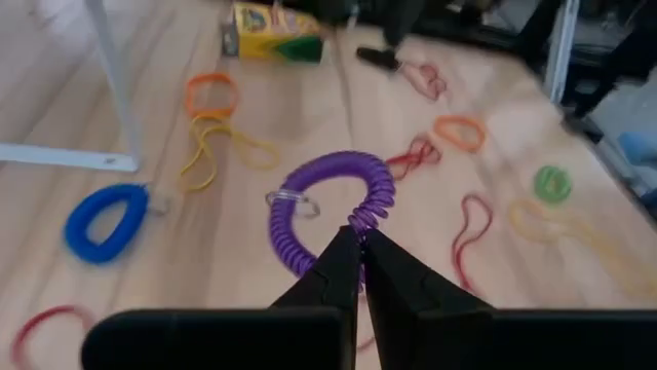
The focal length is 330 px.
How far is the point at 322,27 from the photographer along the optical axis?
18.14 inches

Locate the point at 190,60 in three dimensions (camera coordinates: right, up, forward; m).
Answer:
(-0.147, 0.133, 0.345)

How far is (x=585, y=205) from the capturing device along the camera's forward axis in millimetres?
354

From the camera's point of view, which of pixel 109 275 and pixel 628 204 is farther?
pixel 628 204

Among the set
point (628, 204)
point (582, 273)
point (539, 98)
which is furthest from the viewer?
point (539, 98)

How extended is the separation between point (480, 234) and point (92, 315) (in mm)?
286

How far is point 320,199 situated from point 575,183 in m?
0.304

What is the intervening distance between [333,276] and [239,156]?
0.227 metres

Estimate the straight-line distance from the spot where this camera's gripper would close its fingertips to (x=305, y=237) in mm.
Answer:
141

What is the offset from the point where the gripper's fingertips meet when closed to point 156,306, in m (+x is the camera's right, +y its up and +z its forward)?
(-0.112, -0.050, 0.084)

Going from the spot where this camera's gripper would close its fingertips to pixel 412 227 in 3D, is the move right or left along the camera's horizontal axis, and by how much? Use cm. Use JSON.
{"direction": "right", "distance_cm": 5.7}

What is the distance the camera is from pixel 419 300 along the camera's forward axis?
62mm

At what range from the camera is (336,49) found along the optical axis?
43.0 cm

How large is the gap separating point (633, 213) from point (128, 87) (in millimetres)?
537

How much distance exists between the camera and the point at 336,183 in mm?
287

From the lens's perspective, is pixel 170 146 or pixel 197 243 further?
pixel 170 146

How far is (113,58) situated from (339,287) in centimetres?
19.3

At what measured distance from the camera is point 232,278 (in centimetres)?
21.5

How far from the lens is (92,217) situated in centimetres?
21.4

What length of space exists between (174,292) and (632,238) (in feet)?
1.398

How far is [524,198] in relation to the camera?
0.335 m

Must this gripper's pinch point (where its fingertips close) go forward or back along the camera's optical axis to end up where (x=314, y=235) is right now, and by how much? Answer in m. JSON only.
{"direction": "forward", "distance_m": 0.140}

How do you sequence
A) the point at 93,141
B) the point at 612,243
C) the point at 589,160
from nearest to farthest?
the point at 93,141 → the point at 612,243 → the point at 589,160

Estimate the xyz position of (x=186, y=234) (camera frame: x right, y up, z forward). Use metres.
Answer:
(-0.098, -0.032, 0.226)

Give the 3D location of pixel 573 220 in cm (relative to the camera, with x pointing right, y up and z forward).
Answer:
(24.5, -3.3, 33.3)

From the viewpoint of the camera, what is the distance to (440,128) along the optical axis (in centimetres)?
37.6

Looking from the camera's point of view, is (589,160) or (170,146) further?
(589,160)
